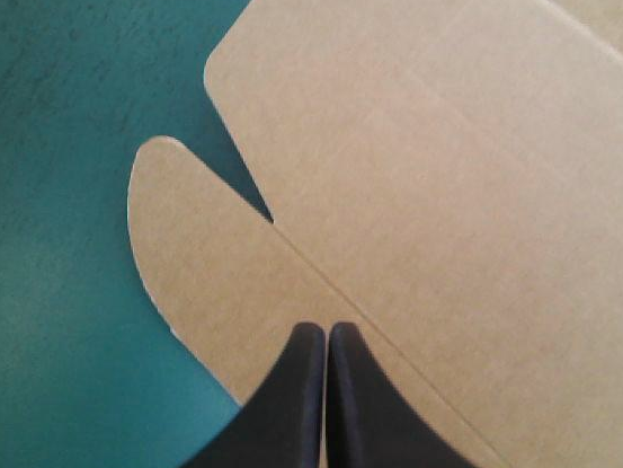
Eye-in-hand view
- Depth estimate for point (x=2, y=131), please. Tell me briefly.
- The depth at point (x=2, y=131) is 386mm.
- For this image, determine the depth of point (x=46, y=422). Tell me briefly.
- Point (x=46, y=422) lies at roughly 353mm from the camera.
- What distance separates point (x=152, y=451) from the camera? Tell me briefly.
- From the viewpoint of this photo, point (x=152, y=451) is 343mm away.
